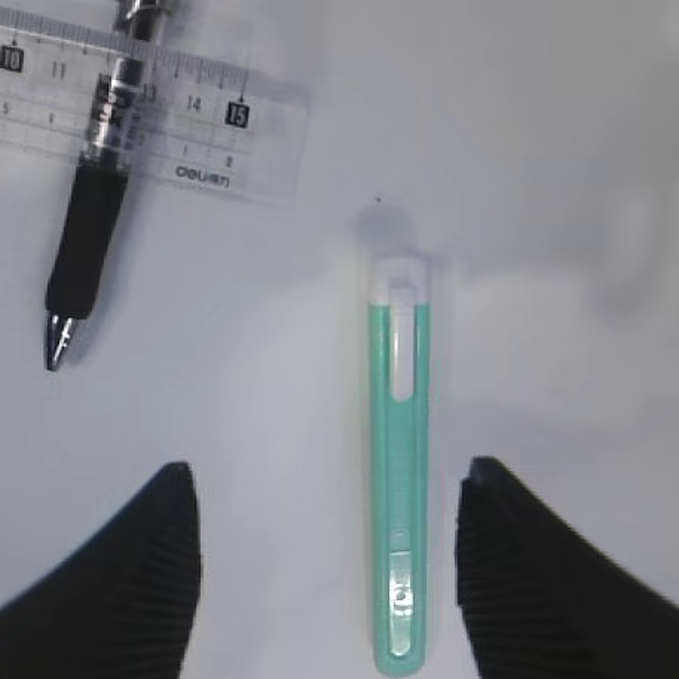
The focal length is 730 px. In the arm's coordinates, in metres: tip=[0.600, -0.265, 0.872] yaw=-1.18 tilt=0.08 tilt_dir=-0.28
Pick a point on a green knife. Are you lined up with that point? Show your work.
Green knife: at (398, 474)
Where the gripper would land: (306, 320)
Error right in the picture ≈ 0.025 m
Error up in the picture ≈ -0.039 m
Picture right, in the arm's axes = (cos(yaw), sin(yaw)) = (cos(-1.18), sin(-1.18)) = (0.381, -0.925)
Picture up, in the arm's axes = (-sin(yaw), cos(yaw)) = (0.925, 0.381)
Move = error right × picture right + error up × picture up = 0.025 × (0.381, -0.925) + (-0.039) × (0.925, 0.381) = (-0.027, -0.038) m
Target = tip + move = (0.600, -0.265) + (-0.027, -0.038) = (0.573, -0.303) m
Length of the move = √((-0.027)² + (-0.038)²) = 0.047 m
Lined up (within 0.02 m)? 0.047 ≥ 0.02, so no
